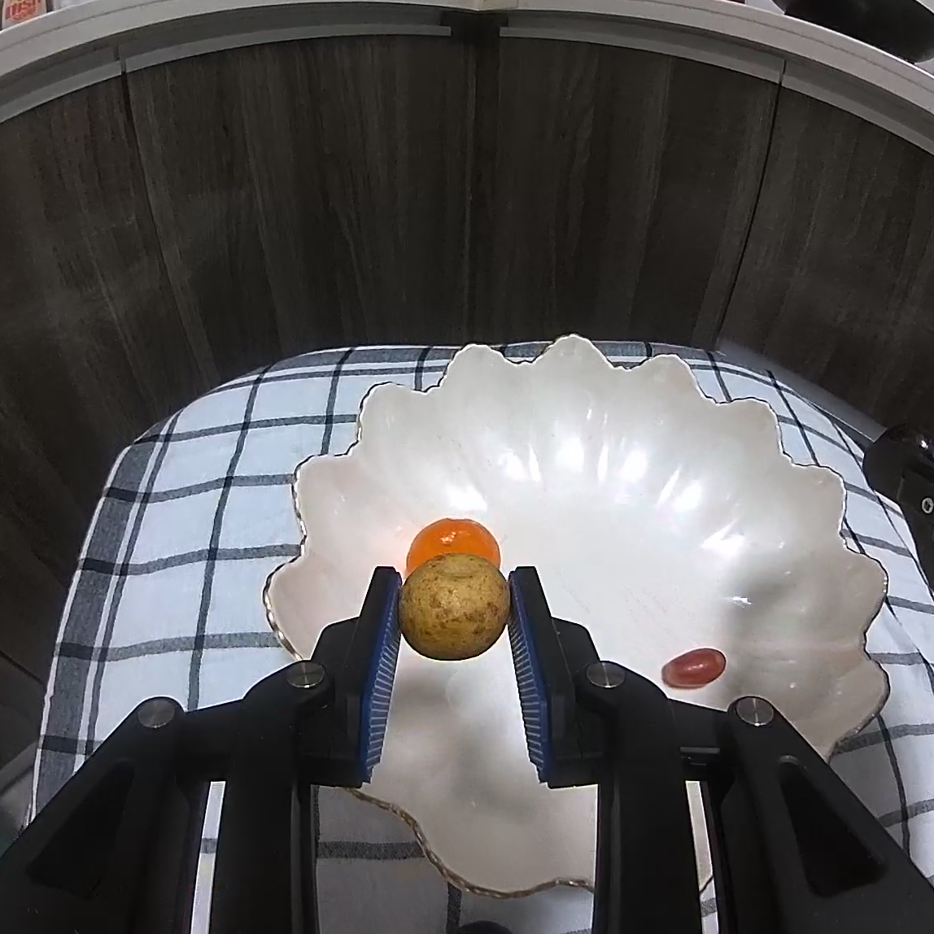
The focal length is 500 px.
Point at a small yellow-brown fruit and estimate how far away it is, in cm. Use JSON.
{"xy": [457, 596], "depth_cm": 10.6}
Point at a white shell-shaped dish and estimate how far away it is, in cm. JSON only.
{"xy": [661, 512], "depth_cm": 27.9}
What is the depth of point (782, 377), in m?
0.492
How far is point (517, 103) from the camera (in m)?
0.516
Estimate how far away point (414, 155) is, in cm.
54.0
